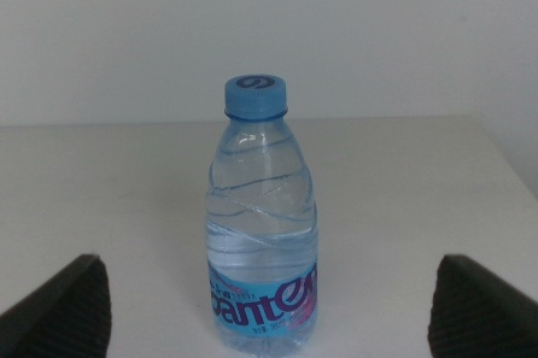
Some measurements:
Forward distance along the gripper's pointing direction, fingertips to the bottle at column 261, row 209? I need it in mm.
143 millimeters.
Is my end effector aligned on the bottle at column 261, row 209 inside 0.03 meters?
No.
